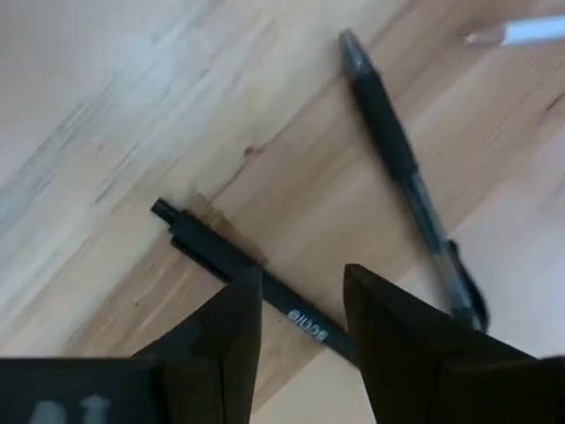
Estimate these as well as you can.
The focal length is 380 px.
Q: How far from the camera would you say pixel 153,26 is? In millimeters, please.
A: ~127 millimeters
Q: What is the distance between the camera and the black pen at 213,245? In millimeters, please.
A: ~139 millimeters
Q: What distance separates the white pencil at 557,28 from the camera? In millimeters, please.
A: ~142 millimeters
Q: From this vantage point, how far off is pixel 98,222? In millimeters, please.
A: ~137 millimeters
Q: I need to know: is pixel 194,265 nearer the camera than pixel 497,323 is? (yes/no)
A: Yes
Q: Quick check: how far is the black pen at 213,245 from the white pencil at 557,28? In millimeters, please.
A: ~148 millimeters
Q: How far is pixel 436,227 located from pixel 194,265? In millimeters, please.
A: ~94 millimeters
